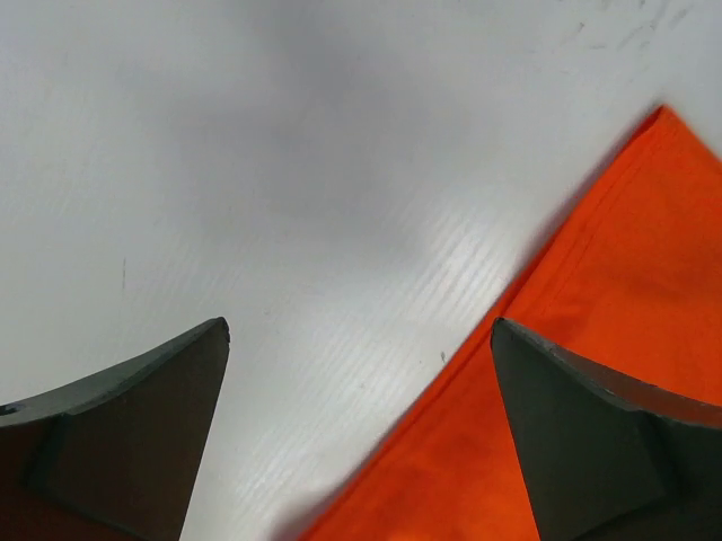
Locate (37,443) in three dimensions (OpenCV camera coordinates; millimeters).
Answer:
(-47, 24, 63)

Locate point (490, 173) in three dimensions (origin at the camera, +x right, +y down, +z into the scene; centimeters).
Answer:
(6.5, -5.4, 22.7)

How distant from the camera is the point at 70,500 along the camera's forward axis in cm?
7.0

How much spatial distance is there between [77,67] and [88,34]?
0.016 meters

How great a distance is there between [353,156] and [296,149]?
0.029 m

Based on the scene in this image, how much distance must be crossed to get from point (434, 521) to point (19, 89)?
34.0 centimetres

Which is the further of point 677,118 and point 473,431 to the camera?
point 473,431

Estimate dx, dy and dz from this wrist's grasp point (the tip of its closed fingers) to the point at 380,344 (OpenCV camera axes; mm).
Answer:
(11, 21, 105)

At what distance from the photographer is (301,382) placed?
26.0cm

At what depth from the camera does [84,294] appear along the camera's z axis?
0.244 metres

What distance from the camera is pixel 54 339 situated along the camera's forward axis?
0.251 m

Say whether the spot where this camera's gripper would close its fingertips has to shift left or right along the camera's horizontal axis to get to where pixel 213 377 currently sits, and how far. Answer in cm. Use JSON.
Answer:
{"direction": "left", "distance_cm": 4.4}

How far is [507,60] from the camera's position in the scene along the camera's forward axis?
21.1 centimetres

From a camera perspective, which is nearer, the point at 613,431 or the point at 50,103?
the point at 613,431

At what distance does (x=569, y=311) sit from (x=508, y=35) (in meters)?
0.147

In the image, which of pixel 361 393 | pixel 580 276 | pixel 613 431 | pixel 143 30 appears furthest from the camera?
pixel 361 393

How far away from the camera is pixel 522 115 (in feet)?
0.717

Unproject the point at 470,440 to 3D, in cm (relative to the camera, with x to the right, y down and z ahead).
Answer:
(6.6, 10.0, 27.3)

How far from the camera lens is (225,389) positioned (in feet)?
0.857

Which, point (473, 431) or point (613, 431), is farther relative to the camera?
point (473, 431)

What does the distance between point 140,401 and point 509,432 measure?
9.30 inches

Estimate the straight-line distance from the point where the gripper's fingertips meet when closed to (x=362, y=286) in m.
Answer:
0.095

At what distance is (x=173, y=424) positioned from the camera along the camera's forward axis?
0.106m

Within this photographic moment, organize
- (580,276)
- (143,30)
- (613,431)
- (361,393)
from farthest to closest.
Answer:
(361,393) > (580,276) > (143,30) > (613,431)

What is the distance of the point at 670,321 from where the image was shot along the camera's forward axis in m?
0.249

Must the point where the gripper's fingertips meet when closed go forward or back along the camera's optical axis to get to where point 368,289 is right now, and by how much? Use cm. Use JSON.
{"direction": "forward", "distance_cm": 9.5}

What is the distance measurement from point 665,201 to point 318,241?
7.18 inches
